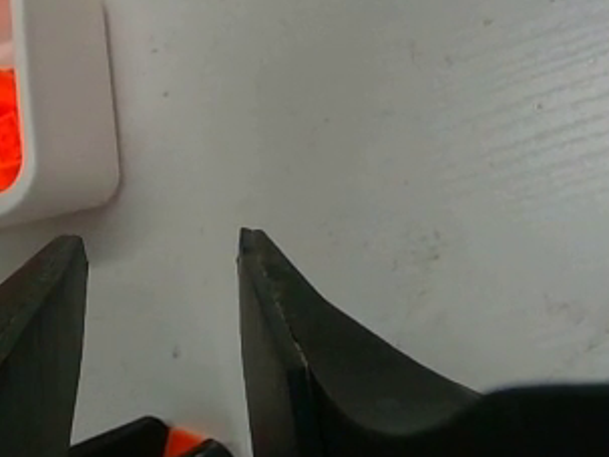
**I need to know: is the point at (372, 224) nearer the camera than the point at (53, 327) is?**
No.

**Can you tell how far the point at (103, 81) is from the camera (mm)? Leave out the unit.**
278

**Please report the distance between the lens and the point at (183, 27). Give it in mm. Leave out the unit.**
278

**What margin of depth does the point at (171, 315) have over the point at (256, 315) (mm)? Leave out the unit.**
166

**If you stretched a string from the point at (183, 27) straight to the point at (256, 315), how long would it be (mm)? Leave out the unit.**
193

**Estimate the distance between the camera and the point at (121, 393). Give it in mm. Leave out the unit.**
280

